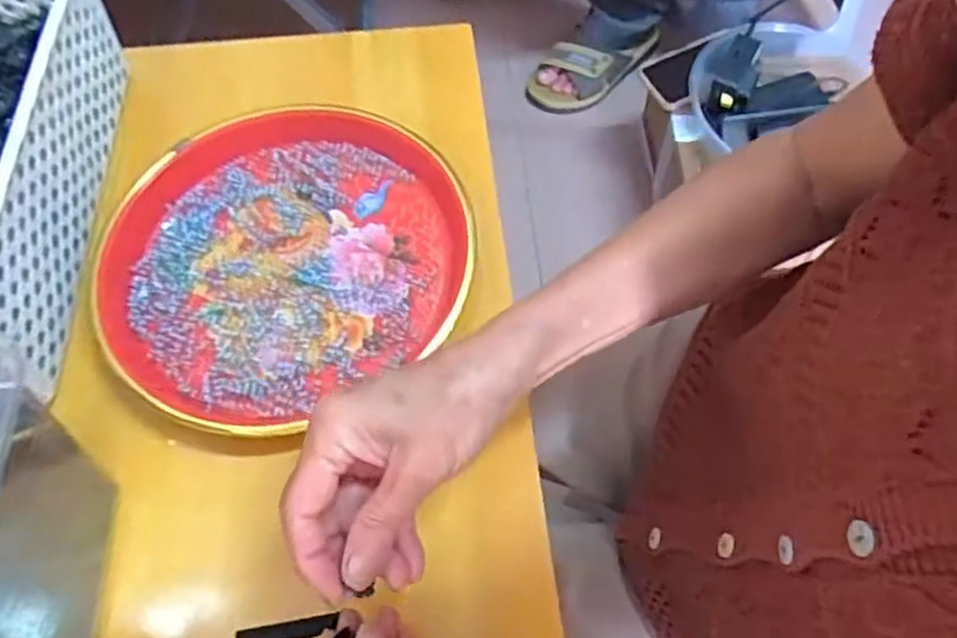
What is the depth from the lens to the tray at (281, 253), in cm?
45.4
